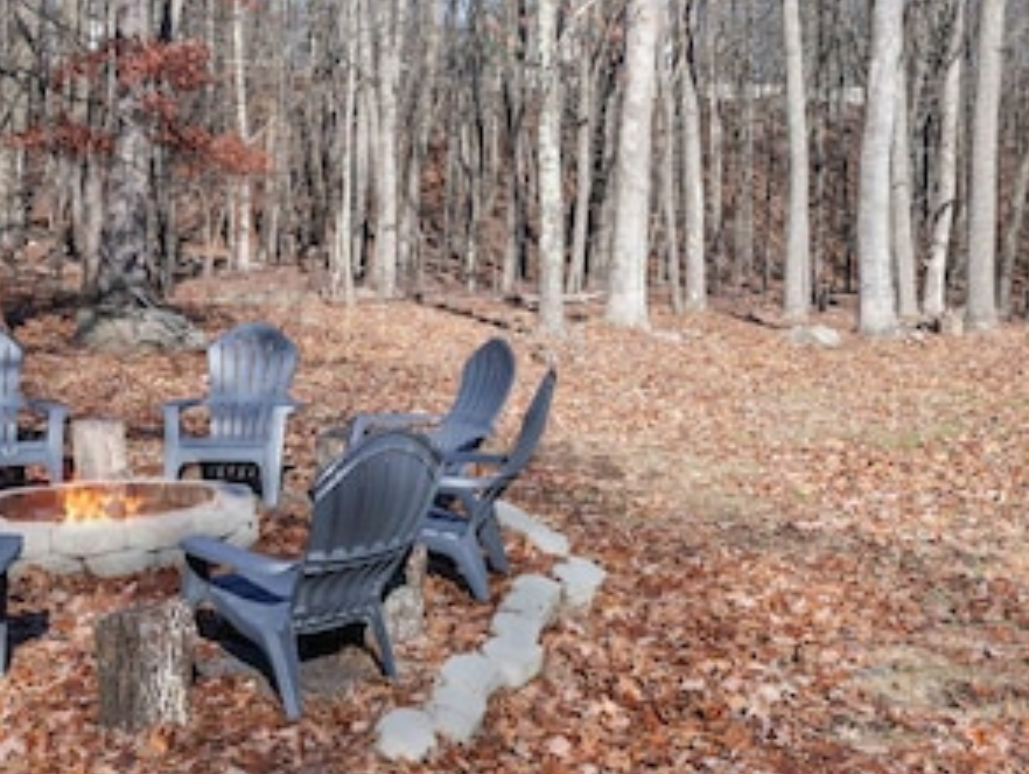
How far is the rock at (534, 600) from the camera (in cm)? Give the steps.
Endpoints: (497, 606), (563, 606)
Real size ≈ 29.0 cm
Size in the image = 563 − 497 = 66 px
Focal length ≈ 1380 px
Depth = focal length × real size ÷ size in the image = 1380 × 29.0 ÷ 66 = 606.4 cm
